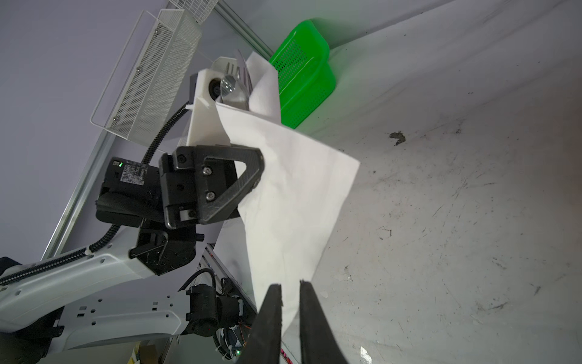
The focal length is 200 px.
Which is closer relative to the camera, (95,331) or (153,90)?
(95,331)

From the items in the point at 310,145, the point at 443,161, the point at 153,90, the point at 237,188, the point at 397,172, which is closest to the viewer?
the point at 310,145

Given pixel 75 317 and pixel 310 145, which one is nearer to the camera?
pixel 310 145

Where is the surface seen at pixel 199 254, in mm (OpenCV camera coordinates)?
(-338, 284, 787)

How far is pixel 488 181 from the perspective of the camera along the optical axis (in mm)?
275

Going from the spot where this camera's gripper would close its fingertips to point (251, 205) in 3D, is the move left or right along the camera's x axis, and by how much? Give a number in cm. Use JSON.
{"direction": "left", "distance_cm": 2.6}

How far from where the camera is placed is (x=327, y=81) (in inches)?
20.47

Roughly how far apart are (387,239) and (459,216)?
102 mm

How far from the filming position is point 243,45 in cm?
75.9

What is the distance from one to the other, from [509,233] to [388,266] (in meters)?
0.151

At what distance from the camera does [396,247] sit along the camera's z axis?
325mm

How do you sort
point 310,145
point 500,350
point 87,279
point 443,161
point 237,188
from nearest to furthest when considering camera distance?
point 310,145 < point 237,188 < point 500,350 < point 87,279 < point 443,161

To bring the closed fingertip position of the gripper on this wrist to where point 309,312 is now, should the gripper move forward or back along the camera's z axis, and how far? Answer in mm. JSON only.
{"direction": "back", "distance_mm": 22}

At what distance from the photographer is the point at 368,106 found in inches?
17.96

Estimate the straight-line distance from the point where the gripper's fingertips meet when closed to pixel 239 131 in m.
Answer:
0.107

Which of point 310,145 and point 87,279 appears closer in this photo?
point 310,145

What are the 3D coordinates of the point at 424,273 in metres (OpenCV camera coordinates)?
(0.195, 0.129, 0.290)

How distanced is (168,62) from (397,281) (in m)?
0.643

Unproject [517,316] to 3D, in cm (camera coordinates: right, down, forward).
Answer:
(25.0, 14.3, 22.2)

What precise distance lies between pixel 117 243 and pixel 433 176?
0.469 m

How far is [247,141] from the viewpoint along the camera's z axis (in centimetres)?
15.2

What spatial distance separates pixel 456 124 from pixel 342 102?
0.829 ft

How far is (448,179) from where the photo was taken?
0.307m

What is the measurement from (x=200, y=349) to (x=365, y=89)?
0.801 meters

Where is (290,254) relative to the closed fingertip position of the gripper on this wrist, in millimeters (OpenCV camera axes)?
(3, -3, 39)

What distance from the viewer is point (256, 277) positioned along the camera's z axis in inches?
6.02

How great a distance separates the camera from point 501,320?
0.229m
